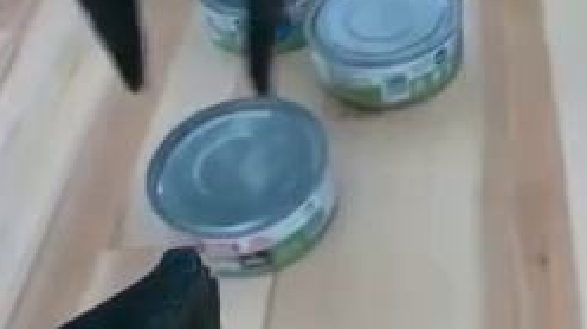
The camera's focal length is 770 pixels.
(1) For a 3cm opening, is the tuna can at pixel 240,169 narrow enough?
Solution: no
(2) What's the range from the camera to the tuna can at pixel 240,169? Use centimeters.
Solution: Approximately 33.7cm.
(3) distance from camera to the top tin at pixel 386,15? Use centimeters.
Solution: It's 42.0cm away.
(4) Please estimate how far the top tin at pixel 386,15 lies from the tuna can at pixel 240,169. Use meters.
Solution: Best guess: 0.135m.
